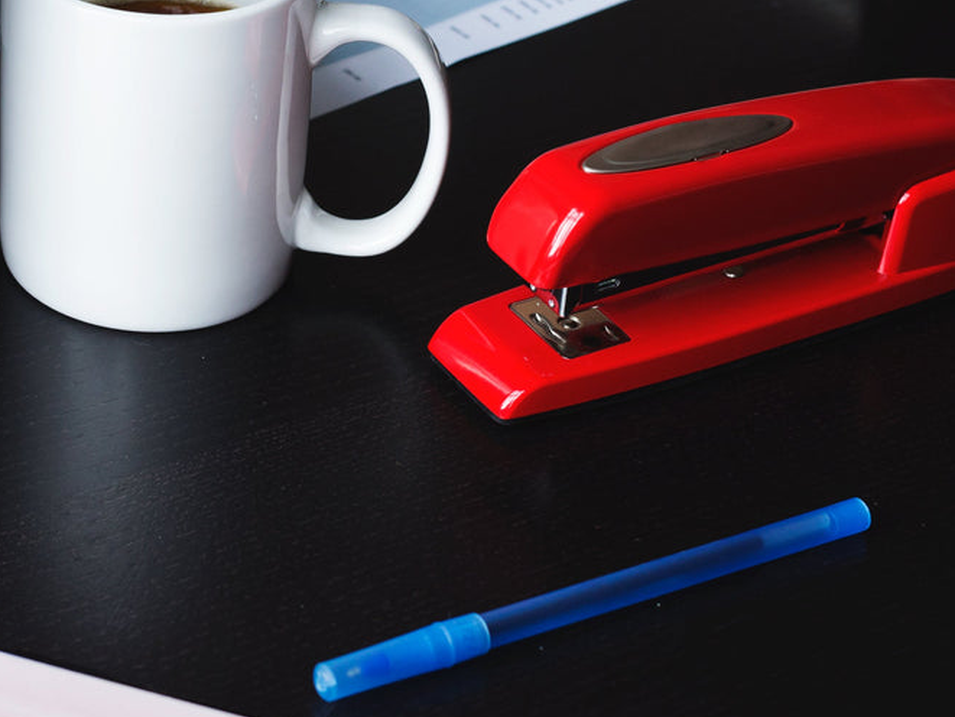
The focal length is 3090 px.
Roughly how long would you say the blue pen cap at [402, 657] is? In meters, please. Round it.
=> 0.04 m
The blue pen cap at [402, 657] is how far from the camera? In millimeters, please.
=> 707 mm
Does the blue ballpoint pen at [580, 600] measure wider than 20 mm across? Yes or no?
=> no
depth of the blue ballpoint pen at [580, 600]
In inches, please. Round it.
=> 28 in
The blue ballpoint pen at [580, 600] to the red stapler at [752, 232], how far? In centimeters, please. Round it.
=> 12 cm
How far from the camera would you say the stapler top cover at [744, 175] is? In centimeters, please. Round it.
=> 78 cm
